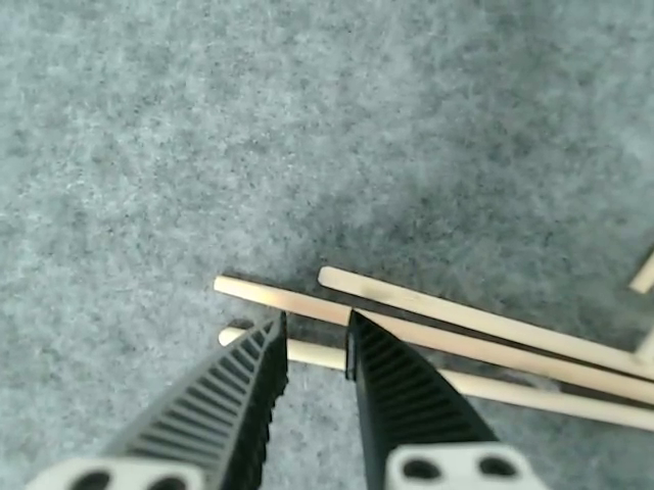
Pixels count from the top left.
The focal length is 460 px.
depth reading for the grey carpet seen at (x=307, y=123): 13.4 cm
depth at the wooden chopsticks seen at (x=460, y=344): 13.6 cm
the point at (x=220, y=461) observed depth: 7.4 cm
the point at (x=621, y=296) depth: 13.5 cm
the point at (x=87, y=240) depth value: 13.8 cm
